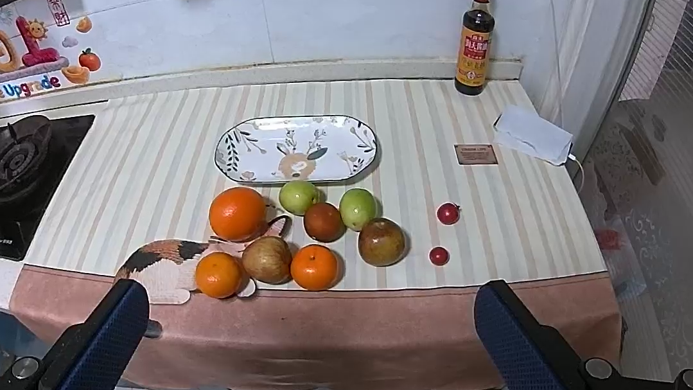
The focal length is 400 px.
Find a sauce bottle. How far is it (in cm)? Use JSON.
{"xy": [478, 24], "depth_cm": 67.0}
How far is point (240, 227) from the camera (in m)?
0.564
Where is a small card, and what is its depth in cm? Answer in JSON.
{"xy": [471, 154], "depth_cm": 67.5}
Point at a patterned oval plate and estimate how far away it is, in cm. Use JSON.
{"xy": [275, 148], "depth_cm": 71.6}
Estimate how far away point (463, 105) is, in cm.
76.7
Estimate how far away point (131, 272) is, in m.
0.570
